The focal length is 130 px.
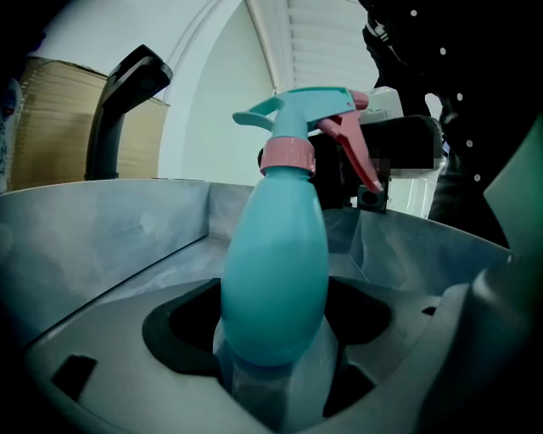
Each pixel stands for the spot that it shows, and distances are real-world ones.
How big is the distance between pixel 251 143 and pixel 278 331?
1.319 meters

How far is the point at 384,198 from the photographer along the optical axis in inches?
4.64

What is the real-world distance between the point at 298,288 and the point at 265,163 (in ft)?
0.293

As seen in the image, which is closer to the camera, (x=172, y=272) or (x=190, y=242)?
(x=172, y=272)

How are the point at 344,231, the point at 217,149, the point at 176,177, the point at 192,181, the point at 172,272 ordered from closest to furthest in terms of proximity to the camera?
1. the point at 172,272
2. the point at 192,181
3. the point at 344,231
4. the point at 176,177
5. the point at 217,149

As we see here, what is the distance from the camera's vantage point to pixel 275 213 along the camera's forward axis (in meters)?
0.079

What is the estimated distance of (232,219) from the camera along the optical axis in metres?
0.300

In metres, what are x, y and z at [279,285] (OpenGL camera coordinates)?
(0.005, -0.041, -0.071)

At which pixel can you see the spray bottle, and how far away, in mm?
(276, 279), 71 mm

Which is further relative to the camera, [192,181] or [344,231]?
[344,231]

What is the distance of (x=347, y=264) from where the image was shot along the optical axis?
23.4 centimetres

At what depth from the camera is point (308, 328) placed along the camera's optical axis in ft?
0.246

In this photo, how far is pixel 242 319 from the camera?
0.245ft

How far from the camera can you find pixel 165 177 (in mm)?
286

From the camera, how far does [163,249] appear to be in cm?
18.2

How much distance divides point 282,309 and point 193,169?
782mm

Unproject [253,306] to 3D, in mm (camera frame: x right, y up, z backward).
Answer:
(-11, -58, -72)

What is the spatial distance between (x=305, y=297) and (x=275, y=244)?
0.040 m
